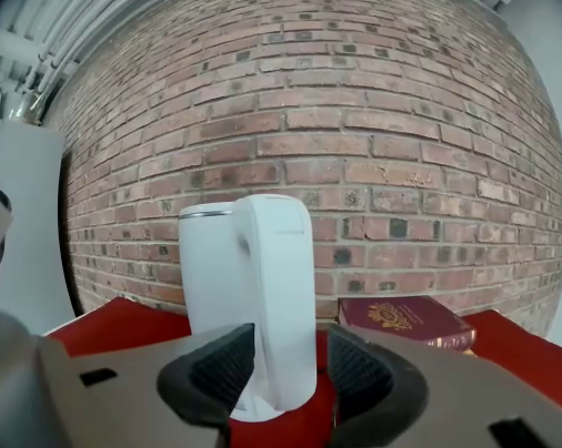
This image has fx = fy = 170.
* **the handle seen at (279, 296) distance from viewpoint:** 9 cm.
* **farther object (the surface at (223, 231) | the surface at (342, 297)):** The surface at (342, 297).
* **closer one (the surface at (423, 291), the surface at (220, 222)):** The surface at (220, 222).
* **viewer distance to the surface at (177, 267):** 39 cm.
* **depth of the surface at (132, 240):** 42 cm.
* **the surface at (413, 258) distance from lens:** 30 cm.
